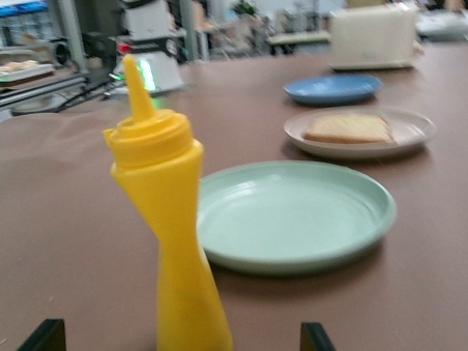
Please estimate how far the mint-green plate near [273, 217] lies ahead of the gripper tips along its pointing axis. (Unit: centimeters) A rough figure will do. ~22 centimeters
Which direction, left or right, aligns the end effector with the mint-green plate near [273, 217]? right
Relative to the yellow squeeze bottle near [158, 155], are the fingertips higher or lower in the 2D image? lower
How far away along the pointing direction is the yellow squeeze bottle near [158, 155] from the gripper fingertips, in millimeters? ~14 millimeters
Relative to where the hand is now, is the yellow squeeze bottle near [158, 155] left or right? left
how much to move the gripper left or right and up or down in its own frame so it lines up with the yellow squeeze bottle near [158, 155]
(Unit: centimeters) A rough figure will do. left: 1 centimeter / up: 7 centimeters
